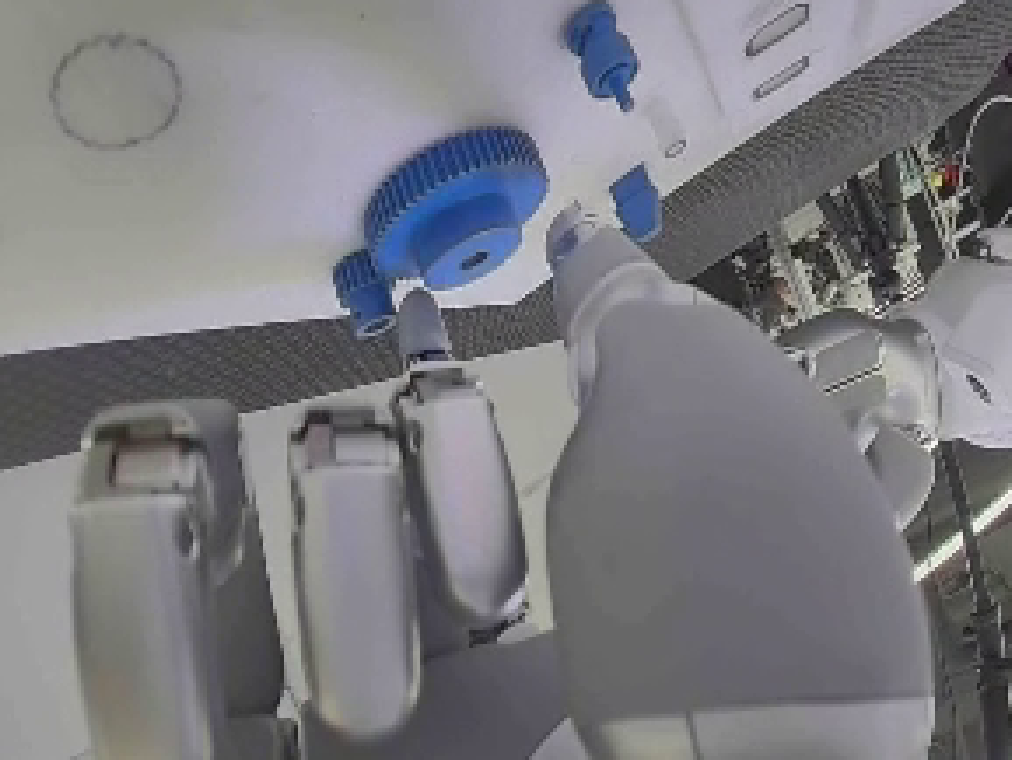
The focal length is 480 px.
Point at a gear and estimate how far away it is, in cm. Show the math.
Pixel: (449, 204)
Edge pixels: (366, 255), (545, 166)
Size in the image = √((545 − 366)² + (255 − 166)²) = 200 px
Actual size ≈ 5.7 cm
Depth = focal length × actual size ÷ size in the image = 480 × 5.7 ÷ 200 = 13.7 cm
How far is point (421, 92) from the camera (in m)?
0.10
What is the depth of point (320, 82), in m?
0.08
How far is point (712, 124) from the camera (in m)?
0.19
